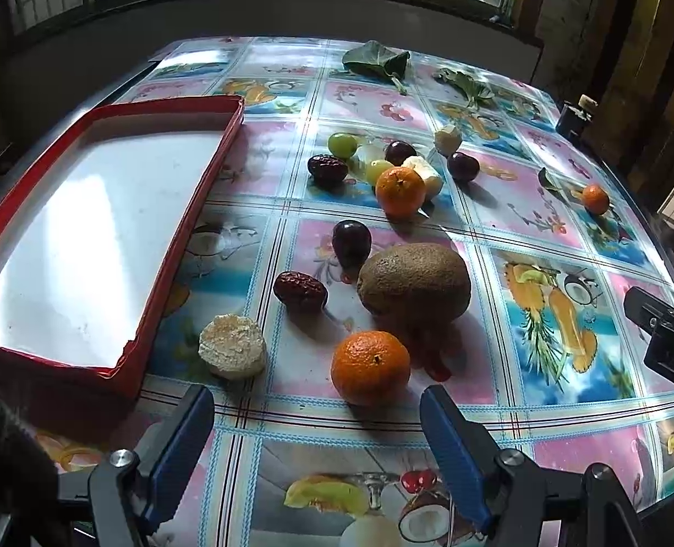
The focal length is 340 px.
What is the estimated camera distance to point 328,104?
36.8cm

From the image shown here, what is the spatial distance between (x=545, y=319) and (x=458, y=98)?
15.91 inches

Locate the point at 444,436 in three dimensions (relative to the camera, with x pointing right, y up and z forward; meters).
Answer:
(0.032, -0.047, 0.088)

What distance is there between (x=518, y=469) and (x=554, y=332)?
173 mm

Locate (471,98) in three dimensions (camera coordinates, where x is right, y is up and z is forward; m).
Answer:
(0.212, 0.276, 0.451)

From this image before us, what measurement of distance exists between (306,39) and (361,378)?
0.631 metres

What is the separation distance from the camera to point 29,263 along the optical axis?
0.594 ft

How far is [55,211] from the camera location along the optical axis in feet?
0.713

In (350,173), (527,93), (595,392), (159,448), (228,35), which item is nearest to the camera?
(159,448)

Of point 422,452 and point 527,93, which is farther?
point 527,93

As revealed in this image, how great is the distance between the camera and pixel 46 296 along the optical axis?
0.547ft

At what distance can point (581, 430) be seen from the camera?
0.154m

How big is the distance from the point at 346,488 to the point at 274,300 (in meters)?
0.110

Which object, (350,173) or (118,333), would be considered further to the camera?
(350,173)

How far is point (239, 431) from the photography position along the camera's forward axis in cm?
14.1

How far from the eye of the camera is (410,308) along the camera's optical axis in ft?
0.556

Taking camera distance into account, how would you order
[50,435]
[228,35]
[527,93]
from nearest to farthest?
1. [50,435]
2. [527,93]
3. [228,35]

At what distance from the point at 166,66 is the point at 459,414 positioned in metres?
0.644

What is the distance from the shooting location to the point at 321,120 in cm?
33.8

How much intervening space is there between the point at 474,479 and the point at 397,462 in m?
0.081

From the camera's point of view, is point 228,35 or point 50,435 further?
point 228,35

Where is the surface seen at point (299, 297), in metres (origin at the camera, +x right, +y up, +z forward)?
(-0.020, -0.012, 0.176)

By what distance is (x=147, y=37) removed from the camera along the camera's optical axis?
100.4 centimetres
